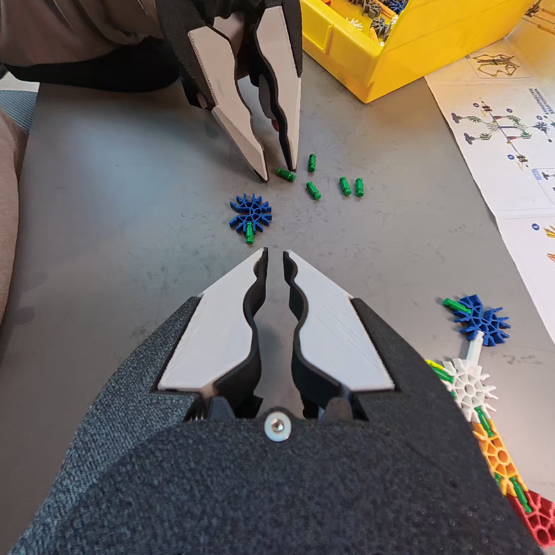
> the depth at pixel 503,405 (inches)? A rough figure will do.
around 6 in
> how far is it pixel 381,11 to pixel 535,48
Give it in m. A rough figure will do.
around 0.20 m
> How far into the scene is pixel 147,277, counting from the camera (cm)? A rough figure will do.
around 18 cm
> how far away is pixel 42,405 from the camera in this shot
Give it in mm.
around 143 mm
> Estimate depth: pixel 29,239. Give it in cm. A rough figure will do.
around 18 cm
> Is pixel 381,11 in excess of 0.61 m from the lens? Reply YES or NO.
NO
